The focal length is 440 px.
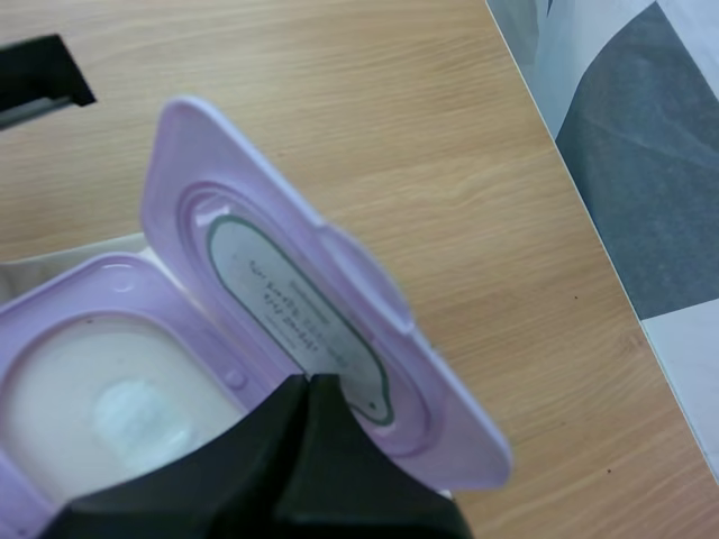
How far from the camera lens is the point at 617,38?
0.252 metres

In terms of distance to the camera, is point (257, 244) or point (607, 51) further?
point (607, 51)

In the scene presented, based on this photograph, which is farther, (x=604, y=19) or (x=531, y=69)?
(x=531, y=69)

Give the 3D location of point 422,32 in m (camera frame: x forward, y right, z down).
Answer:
(0.292, 0.041, -0.164)

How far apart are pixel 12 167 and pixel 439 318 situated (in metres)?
0.225

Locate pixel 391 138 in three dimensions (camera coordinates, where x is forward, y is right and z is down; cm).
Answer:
(26.1, 1.8, -8.1)

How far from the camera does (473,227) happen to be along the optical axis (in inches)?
10.01

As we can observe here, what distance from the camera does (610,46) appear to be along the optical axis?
0.256m

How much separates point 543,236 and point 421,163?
8.6 cm

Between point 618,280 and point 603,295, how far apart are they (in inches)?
0.65

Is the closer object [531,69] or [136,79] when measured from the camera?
[136,79]

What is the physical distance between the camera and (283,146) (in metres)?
0.244

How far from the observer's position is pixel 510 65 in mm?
300

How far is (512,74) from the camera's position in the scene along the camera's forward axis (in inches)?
11.75

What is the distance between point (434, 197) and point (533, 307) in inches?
3.33

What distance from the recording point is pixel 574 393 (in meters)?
0.236

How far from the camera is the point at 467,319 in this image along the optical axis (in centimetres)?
23.6
